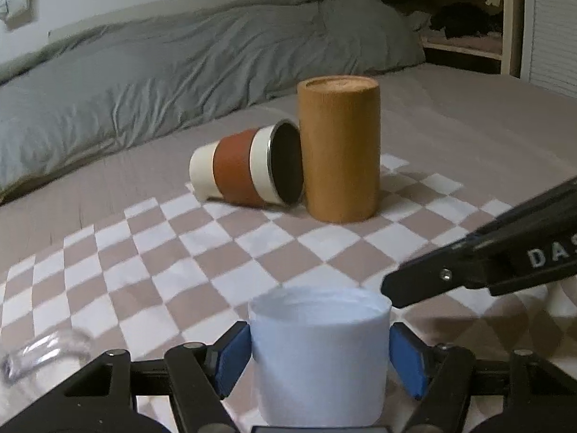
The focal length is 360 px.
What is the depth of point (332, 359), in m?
0.118
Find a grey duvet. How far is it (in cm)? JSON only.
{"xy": [155, 62], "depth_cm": 83.4}
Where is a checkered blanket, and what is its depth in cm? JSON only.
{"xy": [235, 248], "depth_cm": 29.1}
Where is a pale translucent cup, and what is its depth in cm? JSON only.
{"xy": [319, 359], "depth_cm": 11.8}
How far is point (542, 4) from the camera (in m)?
0.879
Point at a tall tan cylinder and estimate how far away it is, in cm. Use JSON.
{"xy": [339, 148], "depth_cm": 27.2}
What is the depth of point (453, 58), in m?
1.289
